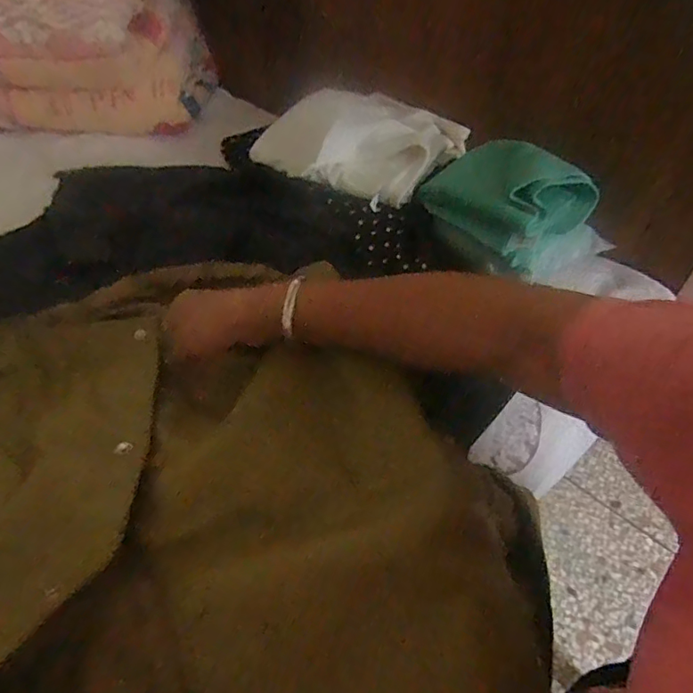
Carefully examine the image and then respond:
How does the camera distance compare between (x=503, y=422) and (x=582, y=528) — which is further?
(x=582, y=528)

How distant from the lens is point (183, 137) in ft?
2.812

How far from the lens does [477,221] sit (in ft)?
1.778

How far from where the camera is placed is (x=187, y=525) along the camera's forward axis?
0.351m

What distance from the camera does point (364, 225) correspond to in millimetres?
606

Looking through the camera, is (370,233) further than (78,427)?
Yes

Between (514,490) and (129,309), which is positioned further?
(129,309)

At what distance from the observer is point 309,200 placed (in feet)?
2.004

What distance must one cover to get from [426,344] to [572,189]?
10.39 inches

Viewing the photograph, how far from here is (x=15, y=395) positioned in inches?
16.15

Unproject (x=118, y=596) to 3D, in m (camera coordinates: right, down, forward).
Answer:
(-0.143, 0.157, 0.318)

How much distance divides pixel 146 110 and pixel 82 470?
24.70 inches

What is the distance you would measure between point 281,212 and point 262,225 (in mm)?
30

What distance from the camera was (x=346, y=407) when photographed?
0.403 meters

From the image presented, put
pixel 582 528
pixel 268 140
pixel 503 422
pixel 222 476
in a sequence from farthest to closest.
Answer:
pixel 582 528 > pixel 268 140 > pixel 503 422 > pixel 222 476

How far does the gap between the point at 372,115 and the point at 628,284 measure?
1.265 feet

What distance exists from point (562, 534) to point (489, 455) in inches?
25.02

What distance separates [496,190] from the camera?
1.738 ft

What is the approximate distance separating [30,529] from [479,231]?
18.73 inches

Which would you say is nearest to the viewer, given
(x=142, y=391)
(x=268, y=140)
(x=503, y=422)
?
(x=142, y=391)

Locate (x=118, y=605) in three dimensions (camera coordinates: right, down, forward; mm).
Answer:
(-142, 161, 316)

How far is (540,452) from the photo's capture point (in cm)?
47.4

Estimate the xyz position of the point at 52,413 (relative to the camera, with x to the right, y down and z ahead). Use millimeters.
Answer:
(-233, 53, 400)
